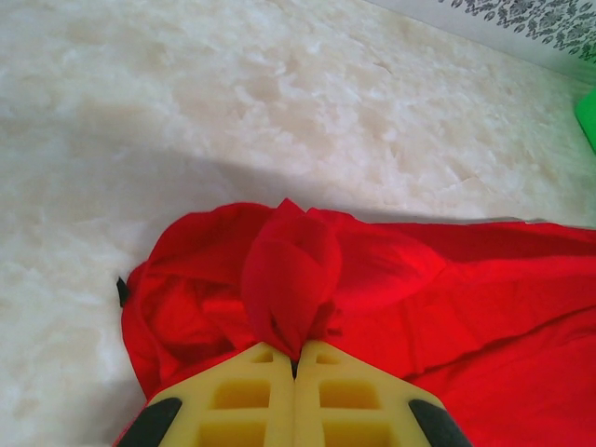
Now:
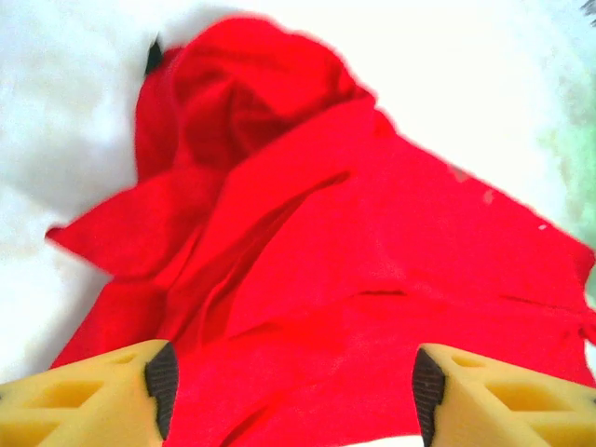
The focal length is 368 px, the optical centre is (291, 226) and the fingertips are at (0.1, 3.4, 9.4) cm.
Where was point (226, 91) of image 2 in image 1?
[187, 289]
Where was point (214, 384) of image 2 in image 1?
out of view
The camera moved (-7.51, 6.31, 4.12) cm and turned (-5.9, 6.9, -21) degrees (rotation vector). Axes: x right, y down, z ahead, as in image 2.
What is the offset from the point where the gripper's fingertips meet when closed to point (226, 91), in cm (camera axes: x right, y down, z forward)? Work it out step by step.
Same point in image 1: (187, 289)
Lens distortion: small
Corrected for the turn = (187, 289) rotated by (5.9, -6.9, 21) degrees = (129, 202)
Disparity in y = 202 - 91 = 111 px
Pixels from centre = 202 - 226 = -24 px
Depth = (focal length * move down - pixels from centre * move ahead) / disparity = (368 * 6.31 - (-24) * 4.12) / 111 = (2322.08 - (-98.88)) / 111 = 2420.96 / 111 = 21.8 cm
Right of the camera = (x - centre x) * depth / focal length = (226 - 291) * 21.8 / 368 = -3.9 cm
Down from the camera = (y - centre y) * depth / focal length = (91 - 226) * 21.8 / 368 = -8.0 cm
Offset = (right, down, depth) - fingertips = (-3.9, -8.0, 21.8) - (0.1, 3.4, 9.4) = (-4.0, -11.4, 12.4) cm
Would the fingertips close on that exact spot? no
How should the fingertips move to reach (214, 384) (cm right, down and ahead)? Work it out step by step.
Same point in image 1: out of view, so can't triangulate
Depth by eye: about 18.6 cm
Right of the camera = (x - centre x) * depth / focal length = (214 - 291) * 18.6 / 368 = -3.9 cm
Down from the camera = (y - centre y) * depth / focal length = (384 - 226) * 18.6 / 368 = 8.0 cm
Offset = (right, down, depth) - fingertips = (-3.9, 8.0, 18.6) - (0.1, 3.4, 9.4) = (-4.0, 4.6, 9.2) cm
Would the fingertips close on that exact spot? no
